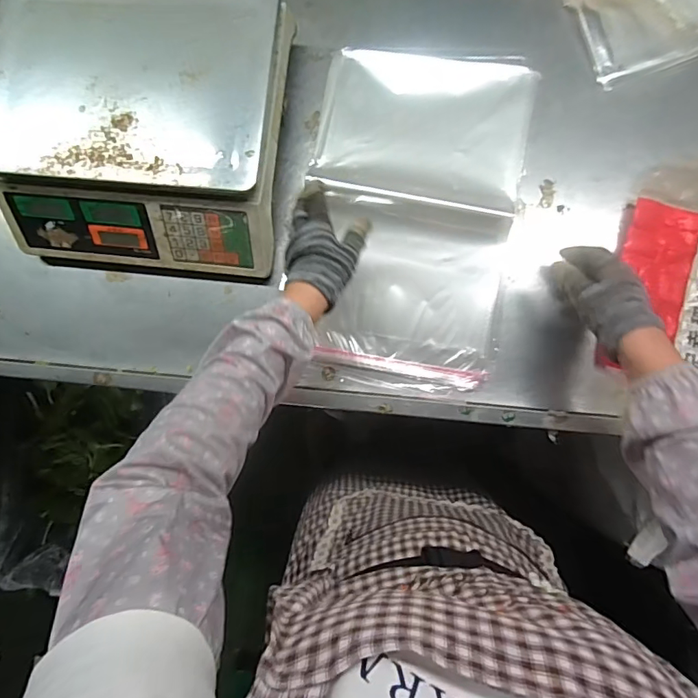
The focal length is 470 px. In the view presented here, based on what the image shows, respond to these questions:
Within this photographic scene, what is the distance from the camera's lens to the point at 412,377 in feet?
1.850

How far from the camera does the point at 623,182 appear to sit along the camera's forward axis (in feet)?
1.824

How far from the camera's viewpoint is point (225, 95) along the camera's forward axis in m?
0.492

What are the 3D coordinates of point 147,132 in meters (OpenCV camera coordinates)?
(-0.220, -0.236, 0.494)

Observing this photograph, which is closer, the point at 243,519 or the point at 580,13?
the point at 580,13

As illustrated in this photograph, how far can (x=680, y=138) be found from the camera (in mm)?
558

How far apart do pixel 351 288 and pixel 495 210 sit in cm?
19.3

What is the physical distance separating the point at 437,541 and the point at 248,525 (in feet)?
2.825

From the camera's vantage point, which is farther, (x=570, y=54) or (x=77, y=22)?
(x=570, y=54)

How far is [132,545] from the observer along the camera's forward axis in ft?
0.945

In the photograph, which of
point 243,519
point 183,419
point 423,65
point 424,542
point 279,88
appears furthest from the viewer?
point 243,519

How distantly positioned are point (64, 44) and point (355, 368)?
1.603 ft

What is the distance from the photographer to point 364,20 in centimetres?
57.8

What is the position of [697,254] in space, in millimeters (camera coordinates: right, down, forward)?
(397, -108, 545)

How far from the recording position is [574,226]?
0.562 meters

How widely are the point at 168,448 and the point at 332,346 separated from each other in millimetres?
265

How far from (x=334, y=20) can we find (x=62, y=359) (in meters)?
0.570

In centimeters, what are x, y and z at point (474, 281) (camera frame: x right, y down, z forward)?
(15.1, -8.3, 57.1)

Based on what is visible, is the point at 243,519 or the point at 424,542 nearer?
the point at 424,542

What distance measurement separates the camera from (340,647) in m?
0.238

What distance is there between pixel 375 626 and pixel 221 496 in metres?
0.175

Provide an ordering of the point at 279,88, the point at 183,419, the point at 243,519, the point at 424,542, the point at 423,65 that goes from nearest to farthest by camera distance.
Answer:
the point at 183,419 → the point at 424,542 → the point at 279,88 → the point at 423,65 → the point at 243,519

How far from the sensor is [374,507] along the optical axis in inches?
23.66
